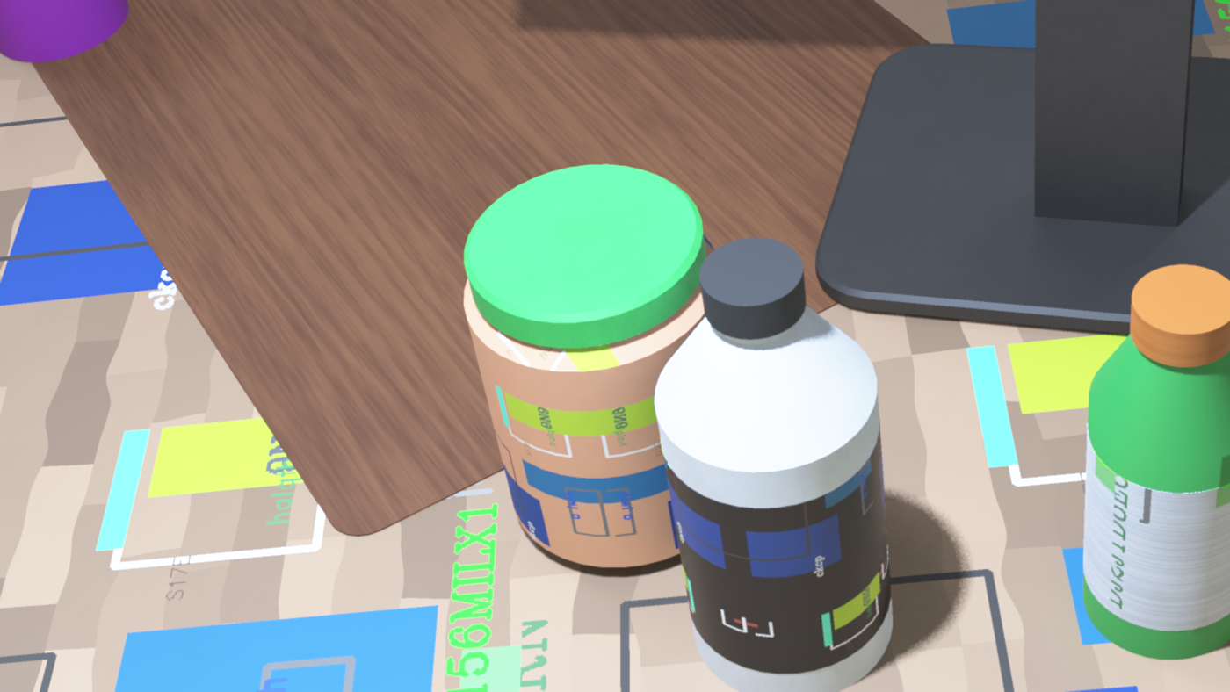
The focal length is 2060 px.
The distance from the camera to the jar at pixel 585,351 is 65.6cm.
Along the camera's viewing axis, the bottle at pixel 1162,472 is 61.1cm out.
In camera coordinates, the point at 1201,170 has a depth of 82.7cm.
